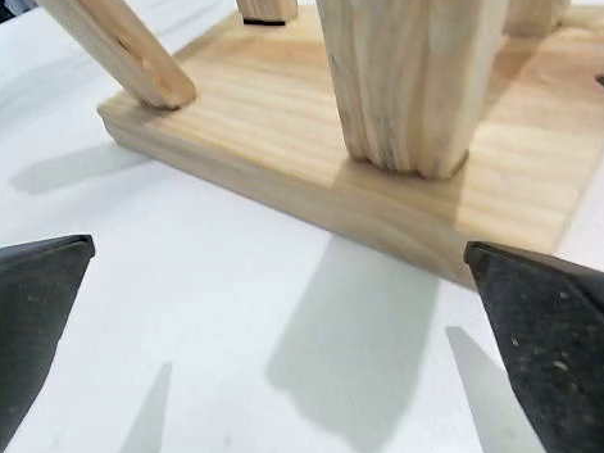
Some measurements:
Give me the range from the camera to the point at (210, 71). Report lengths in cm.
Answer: 23.6 cm.
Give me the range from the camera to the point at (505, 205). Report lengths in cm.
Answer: 11.9 cm.
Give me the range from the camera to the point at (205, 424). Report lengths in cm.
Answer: 11.5 cm.
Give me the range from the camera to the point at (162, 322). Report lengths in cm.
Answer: 14.4 cm.
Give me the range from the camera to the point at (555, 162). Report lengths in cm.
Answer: 12.7 cm.
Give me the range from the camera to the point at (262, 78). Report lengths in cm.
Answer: 21.3 cm.
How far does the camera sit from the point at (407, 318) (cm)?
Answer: 12.6 cm.
